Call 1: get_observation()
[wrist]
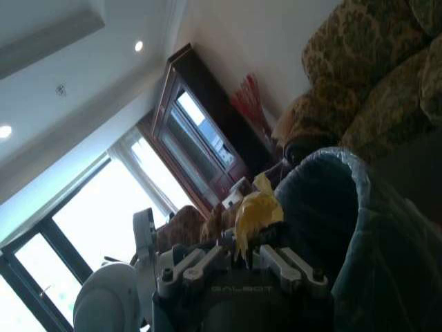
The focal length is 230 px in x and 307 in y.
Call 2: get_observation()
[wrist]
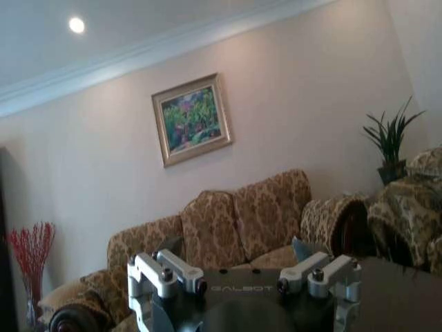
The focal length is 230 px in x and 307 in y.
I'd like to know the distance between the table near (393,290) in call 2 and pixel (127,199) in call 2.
2.43m.
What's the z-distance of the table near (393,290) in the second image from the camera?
0.74m.
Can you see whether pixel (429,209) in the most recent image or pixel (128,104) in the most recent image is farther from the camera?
Pixel (128,104) in the most recent image.
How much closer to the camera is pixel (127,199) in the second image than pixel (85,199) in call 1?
1.21m.
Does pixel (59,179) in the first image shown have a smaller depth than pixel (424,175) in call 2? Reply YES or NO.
NO.
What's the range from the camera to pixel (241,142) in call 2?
2.60m.
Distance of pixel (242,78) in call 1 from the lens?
2.88m.
